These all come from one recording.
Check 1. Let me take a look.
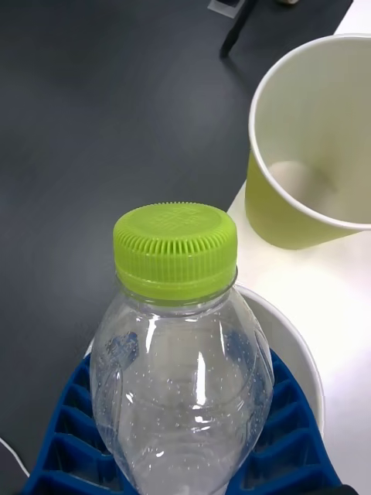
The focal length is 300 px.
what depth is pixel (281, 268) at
49.6 centimeters
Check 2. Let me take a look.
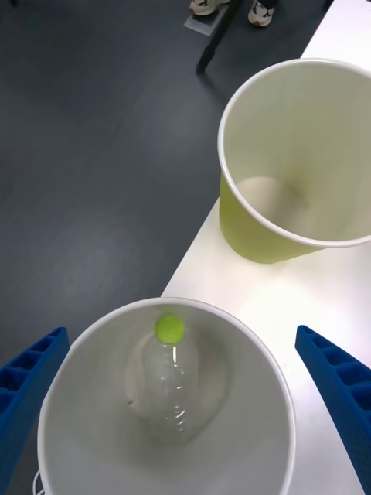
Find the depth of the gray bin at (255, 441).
29.8 centimeters
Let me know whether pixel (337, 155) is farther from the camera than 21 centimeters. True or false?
True
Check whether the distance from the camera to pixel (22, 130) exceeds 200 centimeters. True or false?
False
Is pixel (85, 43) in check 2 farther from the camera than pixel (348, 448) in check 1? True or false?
True
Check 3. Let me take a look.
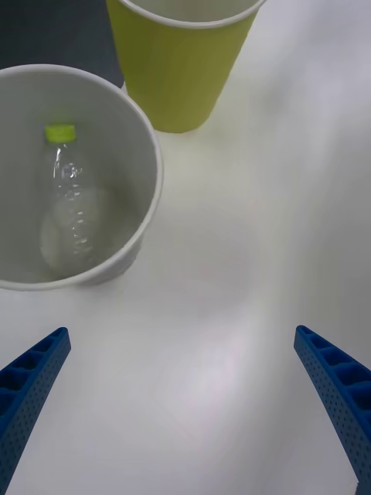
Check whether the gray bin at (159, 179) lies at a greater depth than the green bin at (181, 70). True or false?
False
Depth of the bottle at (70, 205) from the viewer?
47.0 centimeters
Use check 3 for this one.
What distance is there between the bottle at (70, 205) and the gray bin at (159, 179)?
25.9 centimeters
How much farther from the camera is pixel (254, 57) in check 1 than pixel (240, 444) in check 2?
106.8 centimeters
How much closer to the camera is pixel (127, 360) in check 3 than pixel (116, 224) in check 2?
80.8 centimeters
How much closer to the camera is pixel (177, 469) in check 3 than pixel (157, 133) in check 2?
92.9 centimeters
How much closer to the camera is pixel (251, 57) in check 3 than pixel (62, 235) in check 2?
64.2 centimeters
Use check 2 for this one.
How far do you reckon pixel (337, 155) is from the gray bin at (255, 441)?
36.1 centimeters
